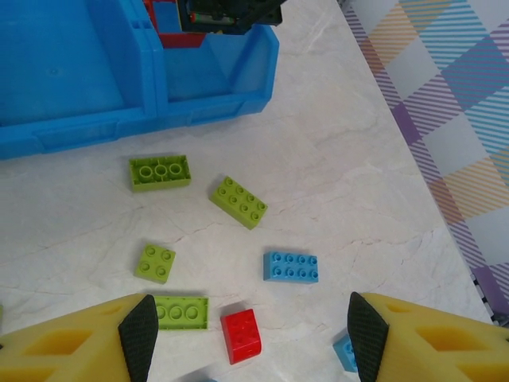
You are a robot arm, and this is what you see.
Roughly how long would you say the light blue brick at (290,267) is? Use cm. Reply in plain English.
At its longest, the light blue brick at (290,267) measures roughly 6.7 cm.
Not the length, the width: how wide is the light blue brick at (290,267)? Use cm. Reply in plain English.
The light blue brick at (290,267) is roughly 3.3 cm across.
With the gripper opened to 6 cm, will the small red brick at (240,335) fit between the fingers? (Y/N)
Y
